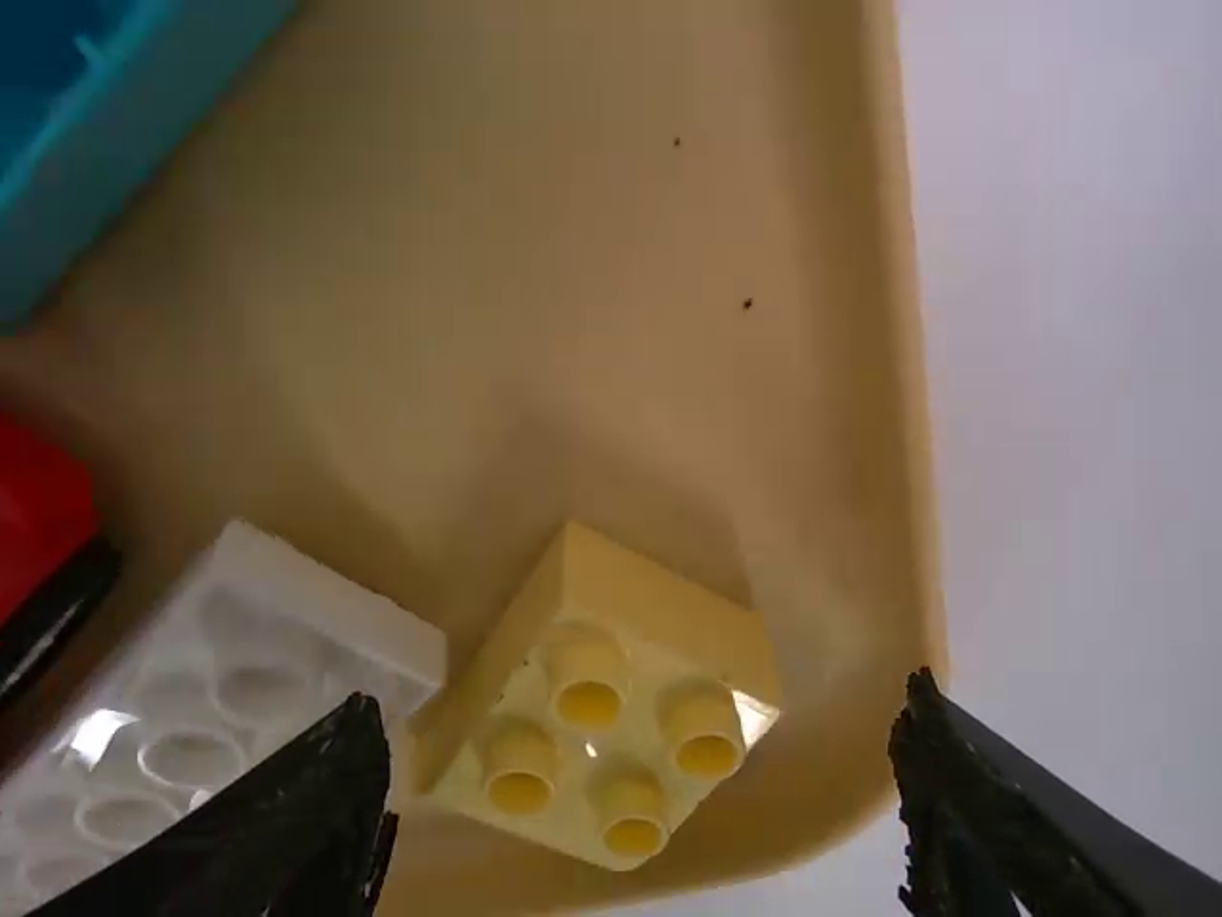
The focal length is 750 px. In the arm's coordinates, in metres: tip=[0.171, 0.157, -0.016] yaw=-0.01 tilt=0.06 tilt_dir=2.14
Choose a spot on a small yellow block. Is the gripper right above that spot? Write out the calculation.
Small yellow block: at (642, 705)
Spot straight below the gripper: (631, 736)
Offset right in the image ≈ 0.001 m
Offset up in the image ≈ 0.004 m
Image right, in the arm's axes = (cos(yaw), sin(yaw)) = (cos(-0.01), sin(-0.01)) = (1.000, -0.010)
Image up, in the arm's axes = (-sin(yaw), cos(yaw)) = (0.010, 1.000)
Move = offset right × image right + offset up × image up = 0.001 × (1.000, -0.010) + 0.004 × (0.010, 1.000) = (0.001, 0.004) m
New position = tip + move = (0.171, 0.157) + (0.001, 0.004) = (0.172, 0.161) m
Distance to move = √(0.001² + 0.004²) = 0.004 m
Lined up (within 0.02 m)? 0.004 < 0.02, so yes
